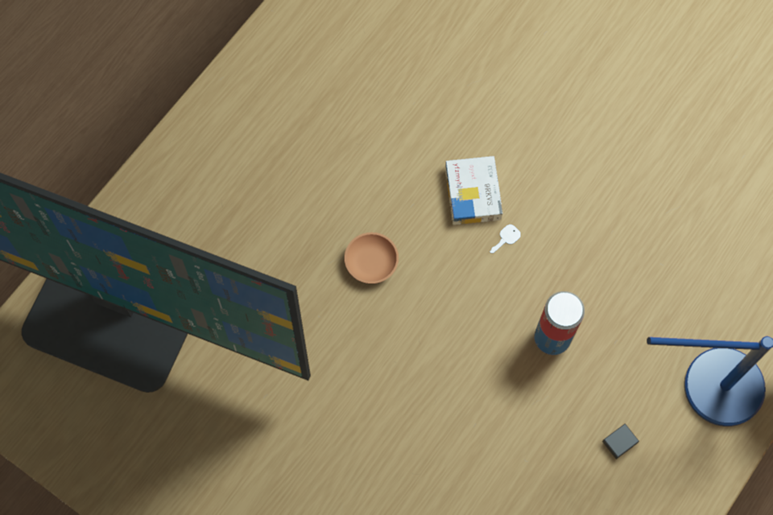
**Is the monitor at x=141, y=286 less than 10 feet out from the lens?
[a] No [b] Yes**
b

**distance from camera to the box at x=473, y=190?
[a] 6.5 feet [b] 3.6 feet**
a

**What's the range from the camera to the key at x=507, y=236?
[a] 14.9 feet [b] 6.5 feet [c] 9.9 feet**
b

**Tell which is farther away: the block at x=620, y=441 or the surface at x=13, y=269.
[a] the block at x=620, y=441 [b] the surface at x=13, y=269**
b

**how far away is the surface at x=12, y=273 from the camera in this shot
[a] 3.8 feet [b] 8.7 feet [c] 5.7 feet**
b

